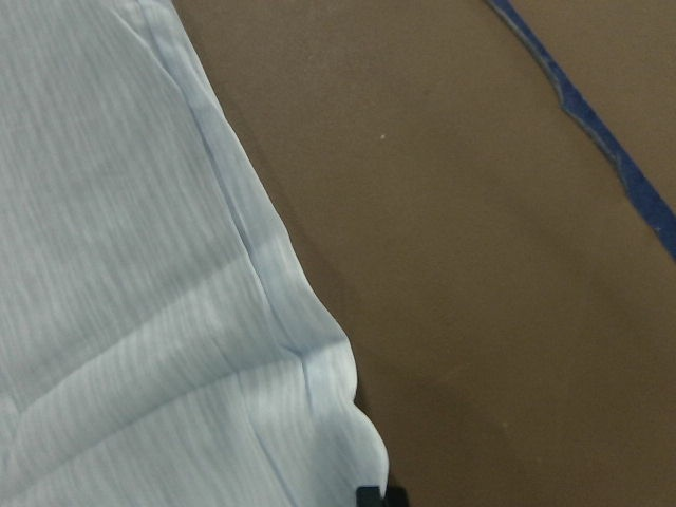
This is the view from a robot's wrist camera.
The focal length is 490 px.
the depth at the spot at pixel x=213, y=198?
7.6 inches
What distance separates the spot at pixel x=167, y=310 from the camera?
7.4 inches
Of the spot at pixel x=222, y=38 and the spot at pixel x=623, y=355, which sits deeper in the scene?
the spot at pixel x=222, y=38
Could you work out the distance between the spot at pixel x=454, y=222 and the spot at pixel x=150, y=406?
5.3 inches
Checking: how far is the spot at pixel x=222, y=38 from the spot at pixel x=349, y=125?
2.7 inches
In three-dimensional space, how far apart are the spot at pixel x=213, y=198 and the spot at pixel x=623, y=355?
6.4 inches
